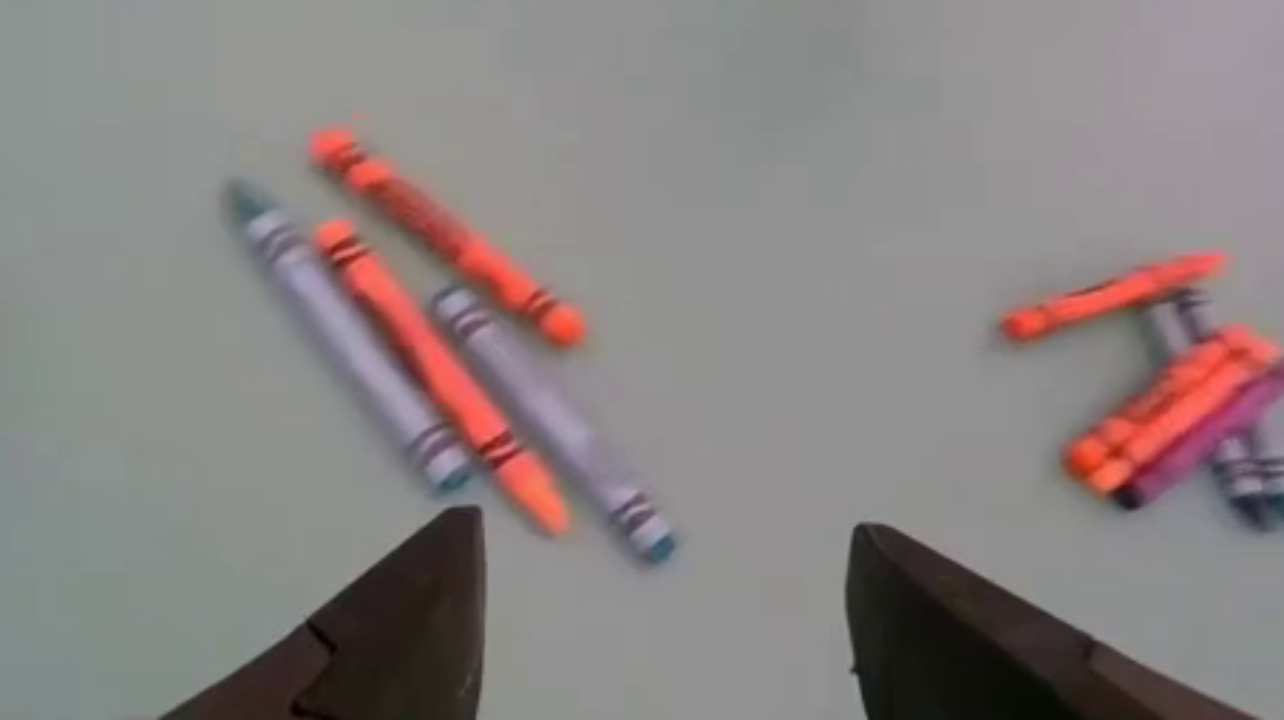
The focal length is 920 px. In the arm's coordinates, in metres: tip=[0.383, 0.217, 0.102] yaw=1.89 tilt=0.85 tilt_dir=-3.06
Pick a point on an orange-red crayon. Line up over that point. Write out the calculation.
Orange-red crayon: at (367, 279)
Where the gripper would land: (522, 689)
Error right in the picture ≈ -0.044 m
Error up in the picture ≈ 0.088 m
Picture right, in the arm's axes = (cos(yaw), sin(yaw)) = (cos(1.89), sin(1.89)) = (-0.314, 0.949)
Picture up, in the arm's axes = (-sin(yaw), cos(yaw)) = (-0.949, -0.314)
Move = error right × picture right + error up × picture up = -0.044 × (-0.314, 0.949) + 0.088 × (-0.949, -0.314) = (-0.070, -0.069) m
Target = tip + move = (0.383, 0.217) + (-0.070, -0.069) = (0.313, 0.148) m
Length of the move = √((-0.070)² + (-0.069)²) = 0.098 m
Already lined up (within 0.02 m)? 0.098 ≥ 0.02, so no
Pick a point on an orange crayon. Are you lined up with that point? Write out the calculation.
Orange crayon: at (1149, 284)
Where the gripper would land: (522, 689)
Error right in the picture ≈ 0.197 m
Error up in the picture ≈ 0.133 m
Picture right, in the arm's axes = (cos(yaw), sin(yaw)) = (cos(1.89), sin(1.89)) = (-0.314, 0.949)
Picture up, in the arm's axes = (-sin(yaw), cos(yaw)) = (-0.949, -0.314)
Move = error right × picture right + error up × picture up = 0.197 × (-0.314, 0.949) + 0.133 × (-0.949, -0.314) = (-0.188, 0.145) m
Target = tip + move = (0.383, 0.217) + (-0.188, 0.145) = (0.195, 0.362) m
Length of the move = √((-0.188)² + 0.145²) = 0.237 m
Lined up (within 0.02 m)? 0.237 ≥ 0.02, so no
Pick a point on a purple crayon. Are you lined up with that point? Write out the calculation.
Purple crayon: at (1279, 378)
Where the gripper would land: (522, 689)
Error right in the picture ≈ 0.235 m
Error up in the picture ≈ 0.102 m
Picture right, in the arm's axes = (cos(yaw), sin(yaw)) = (cos(1.89), sin(1.89)) = (-0.314, 0.949)
Picture up, in the arm's axes = (-sin(yaw), cos(yaw)) = (-0.949, -0.314)
Move = error right × picture right + error up × picture up = 0.235 × (-0.314, 0.949) + 0.102 × (-0.949, -0.314) = (-0.171, 0.191) m
Target = tip + move = (0.383, 0.217) + (-0.171, 0.191) = (0.212, 0.408) m
Length of the move = √((-0.171)² + 0.191²) = 0.256 m
Lined up (within 0.02 m)? 0.256 ≥ 0.02, so no
